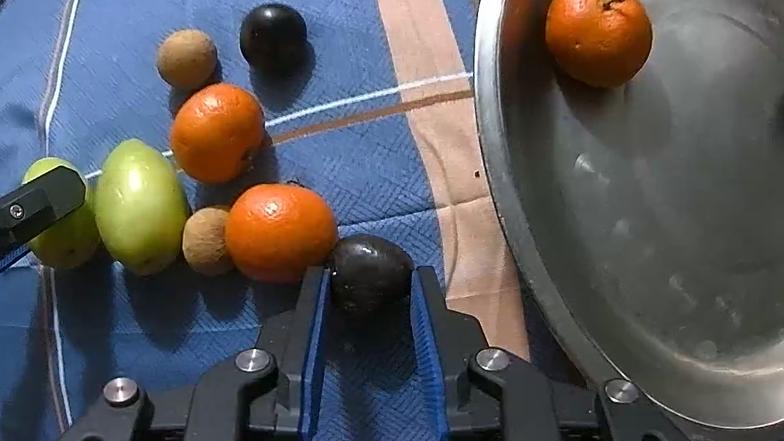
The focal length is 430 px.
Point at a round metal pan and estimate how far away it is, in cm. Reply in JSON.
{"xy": [712, 258], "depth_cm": 11.9}
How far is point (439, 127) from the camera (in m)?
0.15
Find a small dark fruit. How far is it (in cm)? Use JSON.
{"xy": [275, 33], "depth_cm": 15.4}
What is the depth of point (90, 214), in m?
0.15
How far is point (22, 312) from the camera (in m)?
0.17
